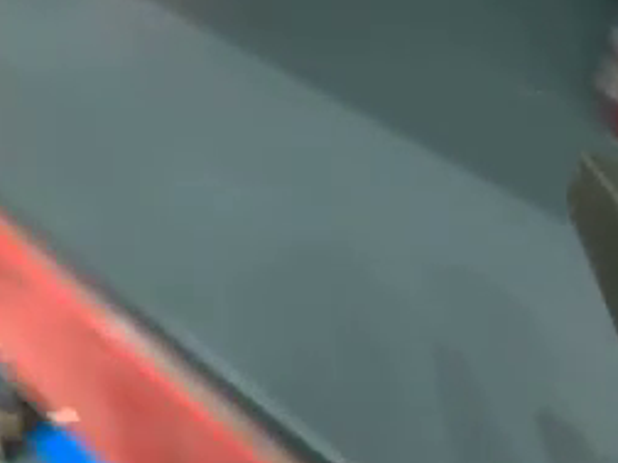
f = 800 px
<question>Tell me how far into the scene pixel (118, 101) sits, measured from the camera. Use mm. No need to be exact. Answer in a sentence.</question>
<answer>The estimated depth of pixel (118, 101) from the camera is 318 mm.</answer>
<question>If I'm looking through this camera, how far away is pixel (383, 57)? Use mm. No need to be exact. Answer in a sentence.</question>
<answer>The depth at pixel (383, 57) is 349 mm.</answer>
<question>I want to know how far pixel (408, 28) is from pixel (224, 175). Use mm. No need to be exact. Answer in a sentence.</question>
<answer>The estimated distance from pixel (224, 175) to pixel (408, 28) is 128 mm.</answer>
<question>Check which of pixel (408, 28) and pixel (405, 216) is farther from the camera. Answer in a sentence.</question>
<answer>As for pixel (408, 28) and pixel (405, 216), the farther away is pixel (408, 28).</answer>
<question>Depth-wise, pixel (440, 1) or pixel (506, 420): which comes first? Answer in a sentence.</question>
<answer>Of pixel (440, 1) and pixel (506, 420), the shallower in depth is pixel (506, 420).</answer>
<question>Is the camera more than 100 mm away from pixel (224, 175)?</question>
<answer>Yes</answer>
